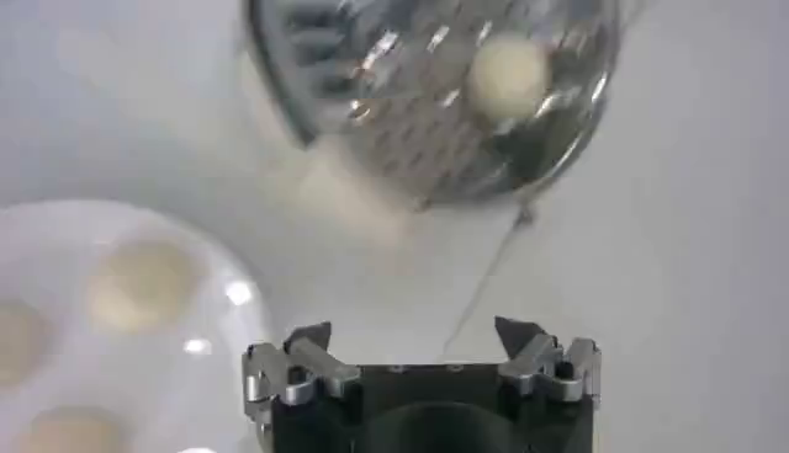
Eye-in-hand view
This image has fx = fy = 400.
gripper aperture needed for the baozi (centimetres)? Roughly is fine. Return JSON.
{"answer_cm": 6}
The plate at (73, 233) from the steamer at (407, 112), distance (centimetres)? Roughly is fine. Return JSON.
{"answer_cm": 30}
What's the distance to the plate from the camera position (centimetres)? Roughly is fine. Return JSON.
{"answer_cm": 34}
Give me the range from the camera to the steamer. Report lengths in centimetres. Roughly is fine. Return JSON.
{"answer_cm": 33}
